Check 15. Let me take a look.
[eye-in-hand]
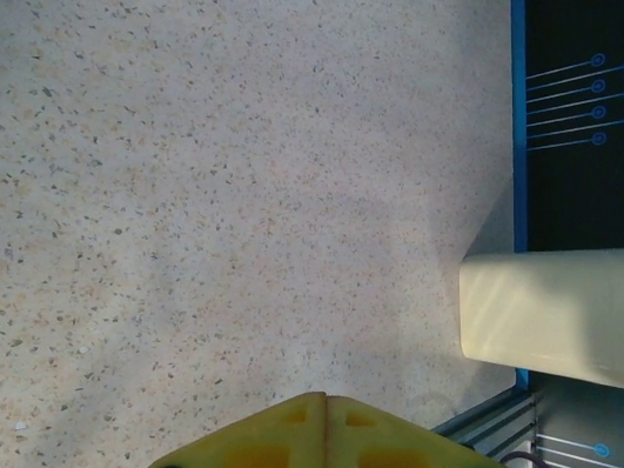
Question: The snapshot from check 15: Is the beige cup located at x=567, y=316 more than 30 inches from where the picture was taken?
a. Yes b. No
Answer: b

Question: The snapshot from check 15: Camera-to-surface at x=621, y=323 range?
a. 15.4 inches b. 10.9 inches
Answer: a

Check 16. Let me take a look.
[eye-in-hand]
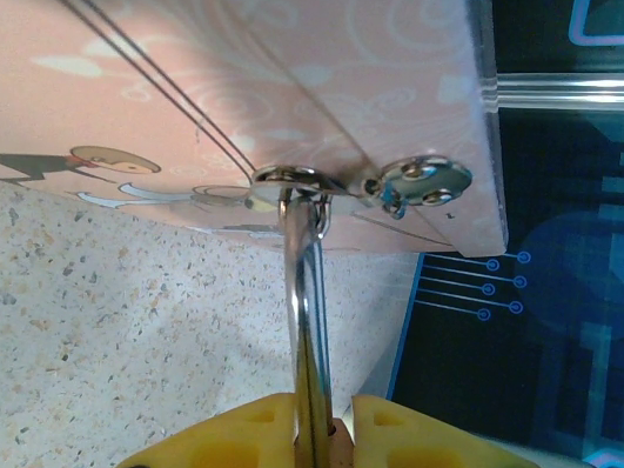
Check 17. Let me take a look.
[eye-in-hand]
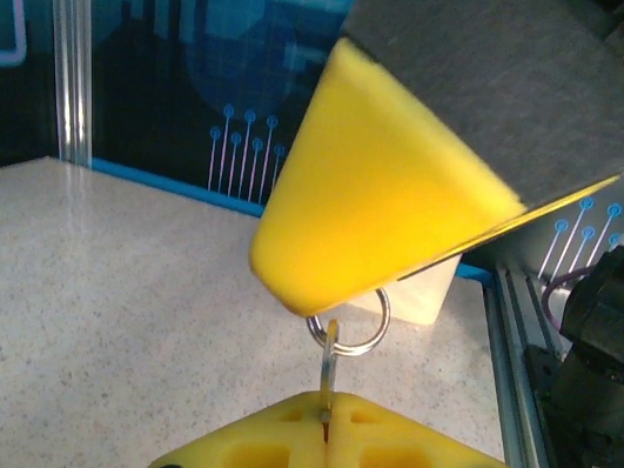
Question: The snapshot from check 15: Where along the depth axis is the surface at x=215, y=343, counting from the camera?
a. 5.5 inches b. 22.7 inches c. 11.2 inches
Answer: c

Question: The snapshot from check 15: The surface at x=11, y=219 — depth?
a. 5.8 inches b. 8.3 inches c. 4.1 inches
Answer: b

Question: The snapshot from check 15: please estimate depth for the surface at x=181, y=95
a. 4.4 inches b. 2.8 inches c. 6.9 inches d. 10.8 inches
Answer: d

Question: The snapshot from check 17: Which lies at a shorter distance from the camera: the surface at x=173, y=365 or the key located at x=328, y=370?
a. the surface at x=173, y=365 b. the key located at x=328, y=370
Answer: b

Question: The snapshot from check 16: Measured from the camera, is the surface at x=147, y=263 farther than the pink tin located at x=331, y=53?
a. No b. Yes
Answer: b

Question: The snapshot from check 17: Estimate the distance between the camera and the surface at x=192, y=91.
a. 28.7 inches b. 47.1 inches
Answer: a

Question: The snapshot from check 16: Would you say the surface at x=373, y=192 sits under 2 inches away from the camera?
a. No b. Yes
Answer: a

